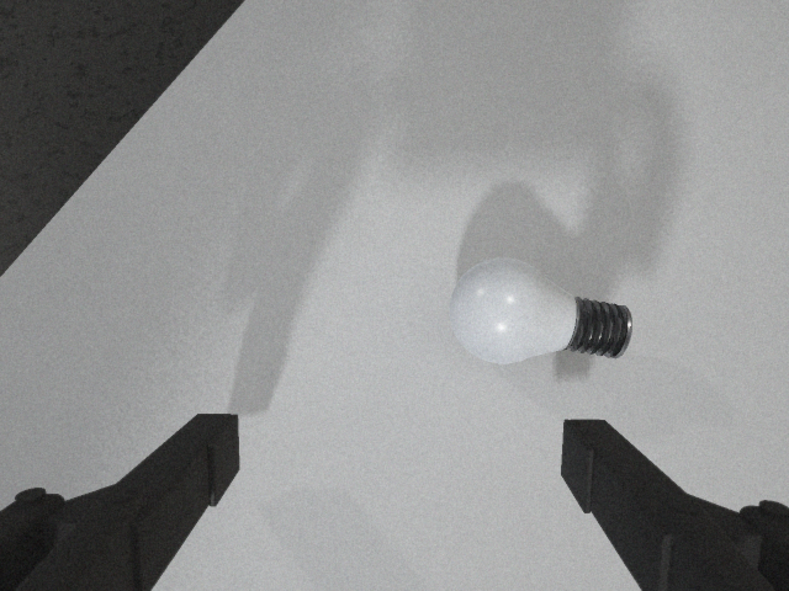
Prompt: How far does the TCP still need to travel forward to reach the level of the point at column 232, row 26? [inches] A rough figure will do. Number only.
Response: 4

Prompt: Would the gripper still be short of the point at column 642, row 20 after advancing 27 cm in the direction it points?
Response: No

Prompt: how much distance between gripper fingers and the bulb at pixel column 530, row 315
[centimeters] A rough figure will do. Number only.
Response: 5

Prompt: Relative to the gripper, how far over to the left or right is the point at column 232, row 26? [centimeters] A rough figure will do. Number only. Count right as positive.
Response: -7

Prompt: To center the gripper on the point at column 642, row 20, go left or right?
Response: right

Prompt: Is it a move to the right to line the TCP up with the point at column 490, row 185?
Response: Yes

